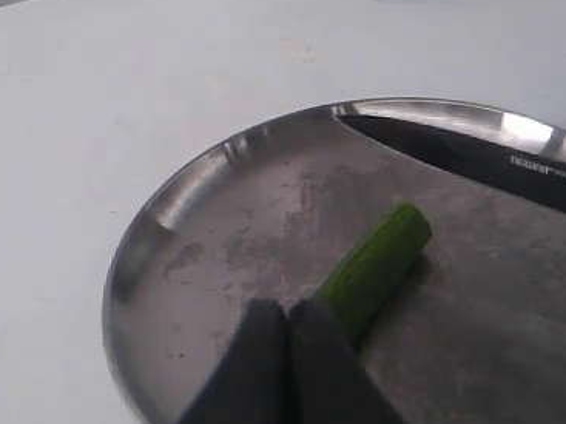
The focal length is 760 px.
Q1. Give me the range from the camera to the chili @ (375, 267). Report lengths in centimetres. Just the number.
A1. 32.3

Q2. what depth is the knife @ (526, 168) at
Report lengths in centimetres. Just the number.
A2. 32.1

Q3. Tell me how much more distant the point at (70, 131) is than the point at (202, 174). Report lengths in centimetres. Just the number.
A3. 7.7

Q4. Tell me the distance from the camera to the point at (474, 417). Report lengths in centimetres. Just the number.
A4. 28.4

Q5. Give the depth of the point at (358, 336) relative to the camera. Report lengths in centimetres. Just the number.
A5. 32.0

